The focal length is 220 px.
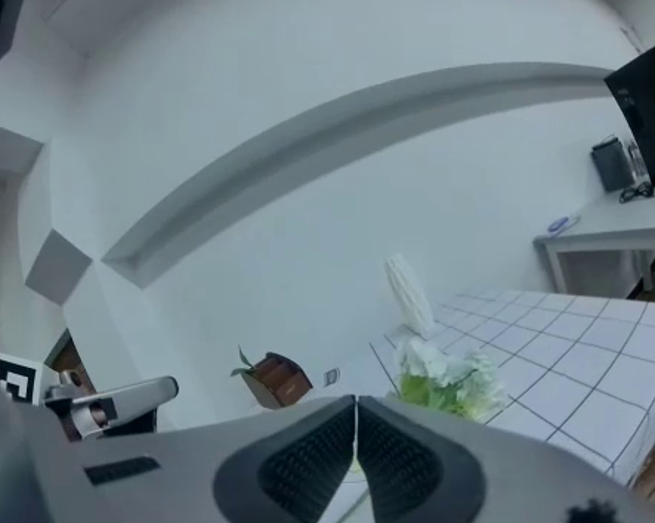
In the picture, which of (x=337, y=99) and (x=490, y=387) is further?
(x=337, y=99)

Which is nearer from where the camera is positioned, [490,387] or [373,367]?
[490,387]

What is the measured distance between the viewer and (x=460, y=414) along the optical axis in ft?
0.625

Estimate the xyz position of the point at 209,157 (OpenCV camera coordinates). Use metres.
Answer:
(-0.372, -0.327, 0.643)

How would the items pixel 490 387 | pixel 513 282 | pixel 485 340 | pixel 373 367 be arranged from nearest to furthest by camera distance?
pixel 490 387 < pixel 485 340 < pixel 373 367 < pixel 513 282

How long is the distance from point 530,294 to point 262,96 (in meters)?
0.934

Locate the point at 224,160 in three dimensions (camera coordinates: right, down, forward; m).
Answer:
(-0.329, -0.320, 0.662)

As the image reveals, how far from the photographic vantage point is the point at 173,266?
81.4 centimetres

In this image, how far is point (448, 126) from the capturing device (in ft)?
2.426

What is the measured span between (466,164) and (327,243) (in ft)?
2.017

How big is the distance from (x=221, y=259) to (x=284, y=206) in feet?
0.991

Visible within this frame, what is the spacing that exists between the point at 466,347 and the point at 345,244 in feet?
1.668

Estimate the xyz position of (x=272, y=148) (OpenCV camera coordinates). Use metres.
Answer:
(-0.193, -0.389, 0.735)

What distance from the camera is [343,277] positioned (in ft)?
2.481

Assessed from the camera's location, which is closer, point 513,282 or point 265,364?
point 265,364

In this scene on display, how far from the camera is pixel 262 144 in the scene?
2.240 ft

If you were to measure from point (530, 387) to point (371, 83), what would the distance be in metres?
0.855

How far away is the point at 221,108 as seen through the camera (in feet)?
2.128

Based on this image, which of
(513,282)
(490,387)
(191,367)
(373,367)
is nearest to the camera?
(490,387)

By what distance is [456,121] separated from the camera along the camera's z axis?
738 mm

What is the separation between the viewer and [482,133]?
72.6cm

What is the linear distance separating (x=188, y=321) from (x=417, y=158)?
1069 mm

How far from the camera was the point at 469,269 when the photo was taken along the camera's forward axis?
0.717 metres
